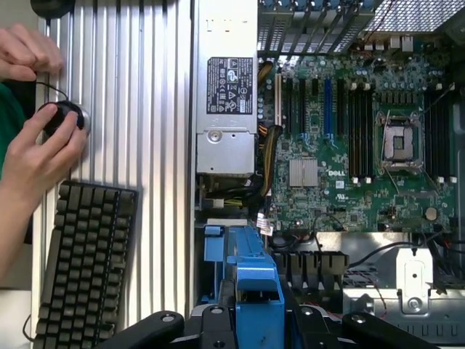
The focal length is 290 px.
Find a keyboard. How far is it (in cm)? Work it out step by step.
Location: (83, 265)
Opposite edges: (47, 263), (123, 276)
Apparent size = √((123 - 47)² + (276 - 263)²) = 77 px
True size ≈ 11.7 cm
Distance from the camera = focal length × true size / apparent size = 290 × 11.7 / 77 = 44.1 cm
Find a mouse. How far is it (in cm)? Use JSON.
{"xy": [61, 116], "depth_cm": 43.7}
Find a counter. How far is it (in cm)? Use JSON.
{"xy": [145, 109], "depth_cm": 48.2}
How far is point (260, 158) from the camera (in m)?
0.439
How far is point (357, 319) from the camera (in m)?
0.104
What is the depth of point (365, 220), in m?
0.448
